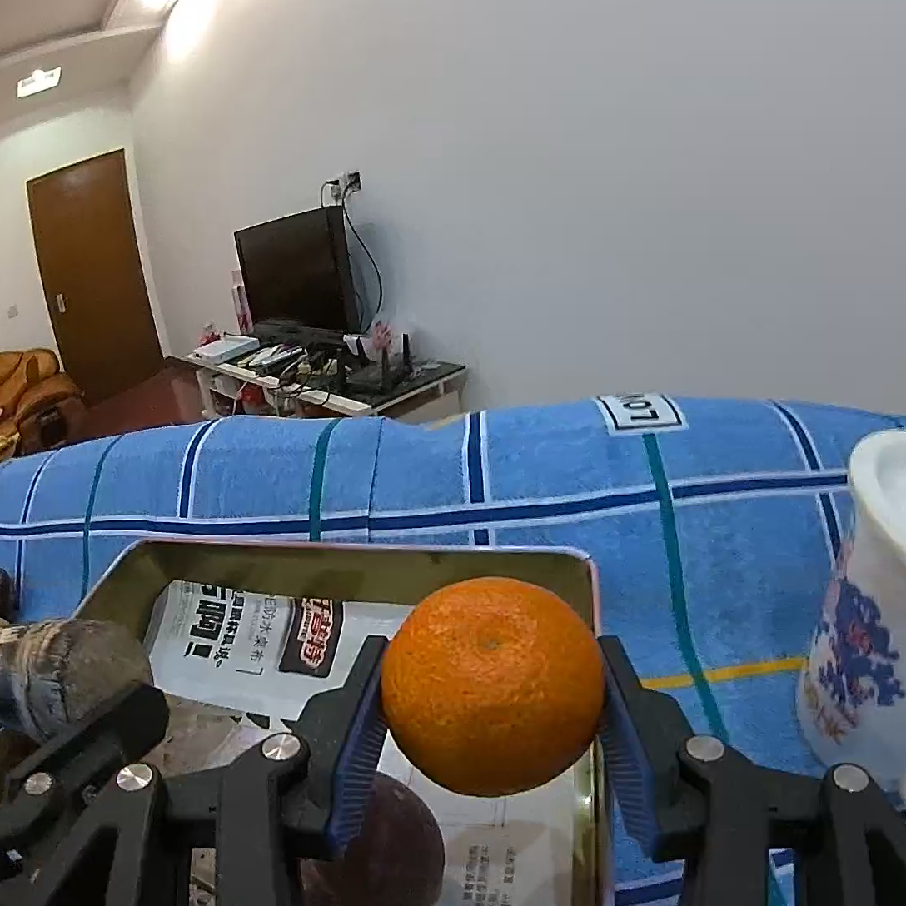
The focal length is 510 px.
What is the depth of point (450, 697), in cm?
8.9
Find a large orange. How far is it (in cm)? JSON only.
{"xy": [493, 670], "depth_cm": 9.0}
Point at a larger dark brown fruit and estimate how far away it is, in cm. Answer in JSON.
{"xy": [382, 888], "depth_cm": 9.1}
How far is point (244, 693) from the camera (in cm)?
18.2
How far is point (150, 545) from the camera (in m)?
0.20
